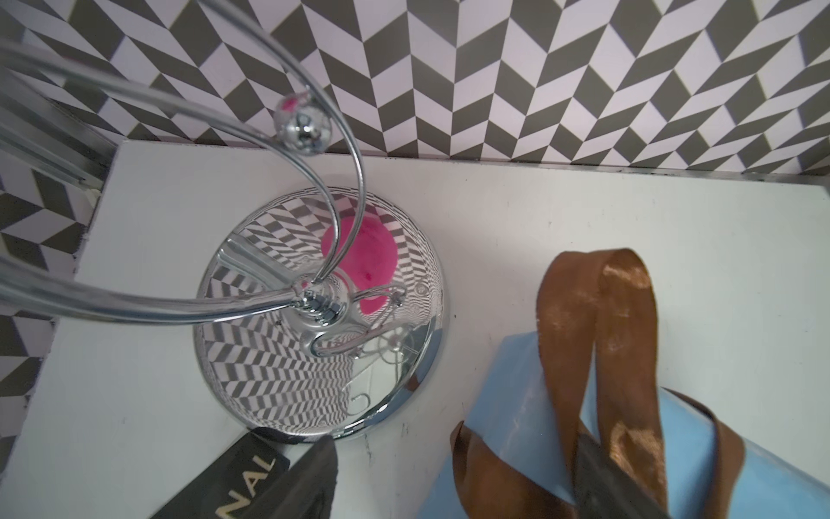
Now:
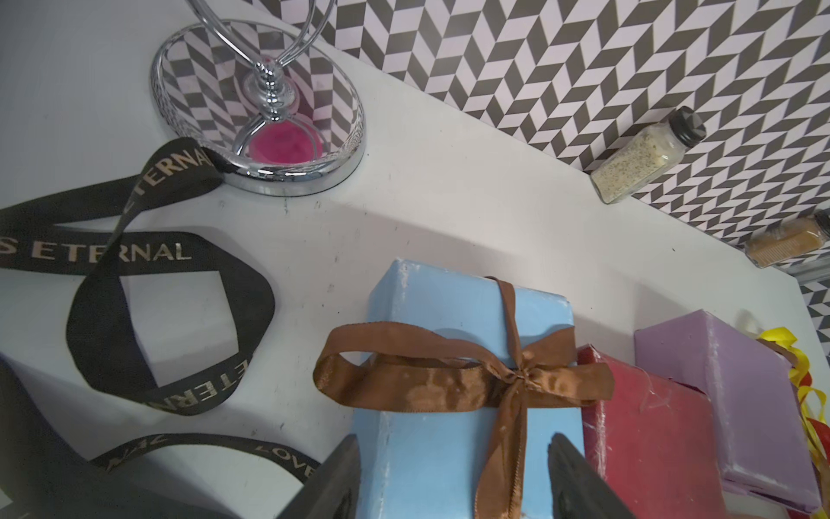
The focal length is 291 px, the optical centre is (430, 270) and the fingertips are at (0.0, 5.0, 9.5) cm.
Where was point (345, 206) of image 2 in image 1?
[438, 417]
